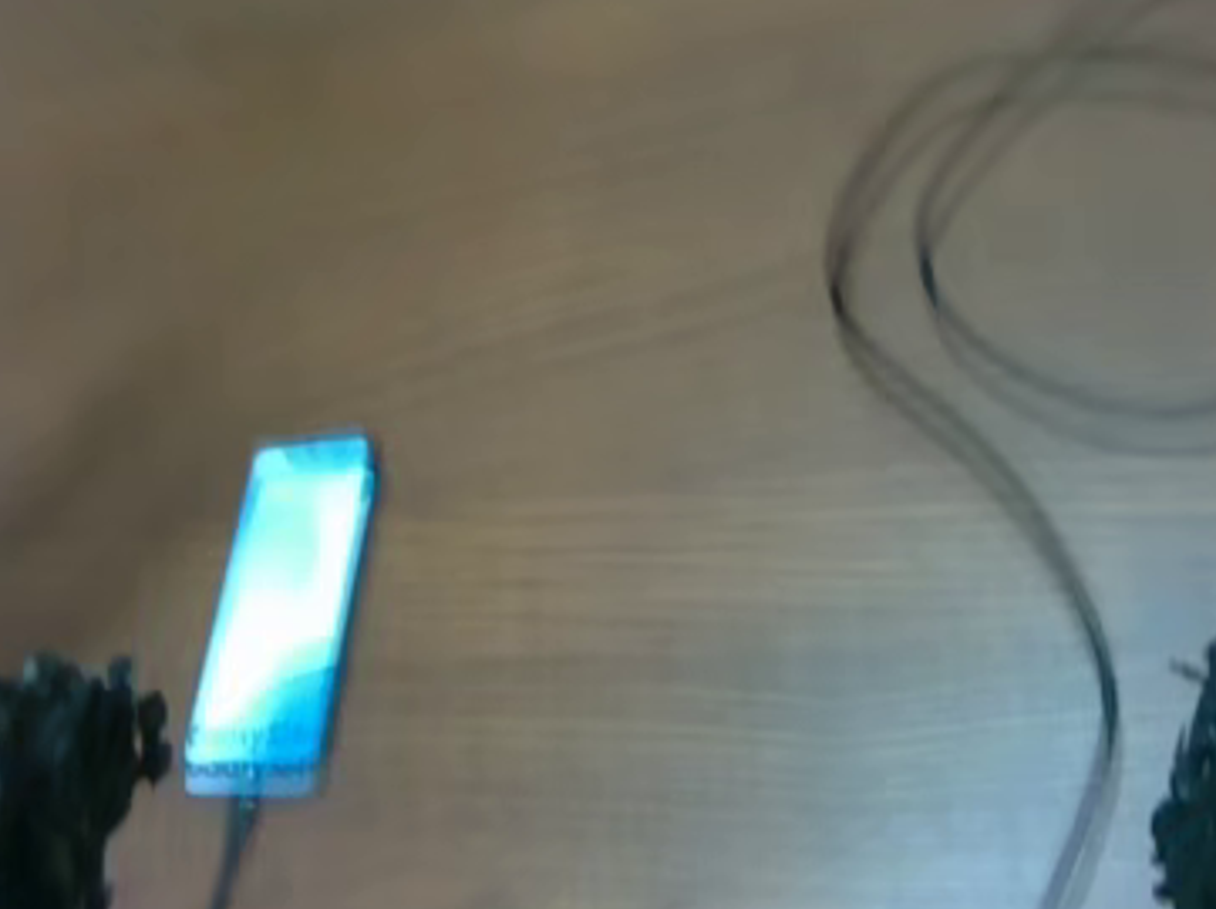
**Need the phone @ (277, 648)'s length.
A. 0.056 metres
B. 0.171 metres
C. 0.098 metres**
B

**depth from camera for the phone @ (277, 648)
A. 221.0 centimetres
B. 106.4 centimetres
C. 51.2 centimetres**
C

